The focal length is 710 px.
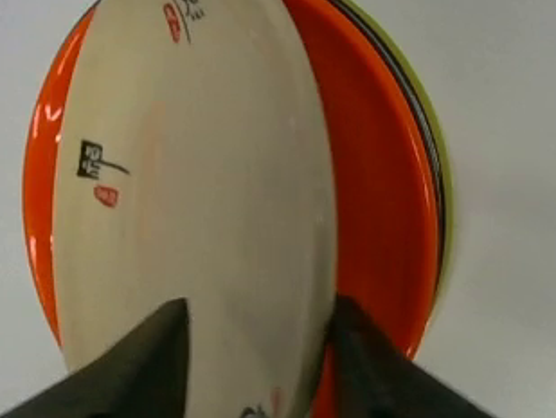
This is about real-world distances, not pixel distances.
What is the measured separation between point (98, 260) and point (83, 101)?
43mm

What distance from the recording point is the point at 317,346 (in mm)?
145

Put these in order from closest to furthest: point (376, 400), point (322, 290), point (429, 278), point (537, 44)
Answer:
point (376, 400) → point (322, 290) → point (429, 278) → point (537, 44)

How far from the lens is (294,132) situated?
146 millimetres

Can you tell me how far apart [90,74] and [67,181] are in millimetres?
33

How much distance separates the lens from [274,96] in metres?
0.150

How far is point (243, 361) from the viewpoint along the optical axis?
15.2 centimetres

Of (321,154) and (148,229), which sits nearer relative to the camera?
(321,154)

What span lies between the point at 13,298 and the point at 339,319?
222mm

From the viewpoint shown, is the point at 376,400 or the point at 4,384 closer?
the point at 376,400

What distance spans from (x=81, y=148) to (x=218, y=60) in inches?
2.28

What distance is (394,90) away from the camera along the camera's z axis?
17.2 cm

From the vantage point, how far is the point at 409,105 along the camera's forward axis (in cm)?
17.2

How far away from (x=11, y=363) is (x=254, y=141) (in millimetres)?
214

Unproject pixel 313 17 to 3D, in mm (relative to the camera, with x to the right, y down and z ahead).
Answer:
(9, -48, 178)

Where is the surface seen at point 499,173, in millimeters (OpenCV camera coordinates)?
(65, -10, 208)

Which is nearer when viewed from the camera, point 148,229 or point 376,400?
point 376,400

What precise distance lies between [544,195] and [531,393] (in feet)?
0.195

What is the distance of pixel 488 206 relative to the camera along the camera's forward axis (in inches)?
8.27

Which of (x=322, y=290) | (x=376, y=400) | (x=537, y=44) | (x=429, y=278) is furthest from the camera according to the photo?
(x=537, y=44)

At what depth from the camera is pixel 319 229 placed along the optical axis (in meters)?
0.143

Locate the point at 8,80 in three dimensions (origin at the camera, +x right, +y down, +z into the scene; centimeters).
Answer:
(-11.3, -5.4, 29.8)

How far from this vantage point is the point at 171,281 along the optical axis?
0.170 m
